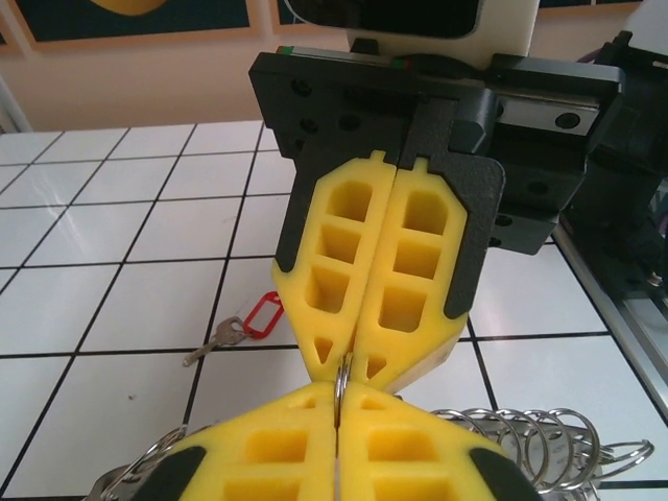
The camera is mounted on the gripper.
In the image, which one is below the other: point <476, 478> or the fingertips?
point <476, 478>

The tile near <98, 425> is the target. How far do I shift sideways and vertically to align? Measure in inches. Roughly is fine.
6 inches left and 6 inches down

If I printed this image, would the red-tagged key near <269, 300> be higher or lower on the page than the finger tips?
higher

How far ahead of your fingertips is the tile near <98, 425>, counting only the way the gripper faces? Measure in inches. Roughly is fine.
5 inches

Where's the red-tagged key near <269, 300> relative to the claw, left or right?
left

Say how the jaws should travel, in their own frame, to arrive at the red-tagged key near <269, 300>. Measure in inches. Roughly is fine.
2 inches left, 4 inches down and 9 inches forward

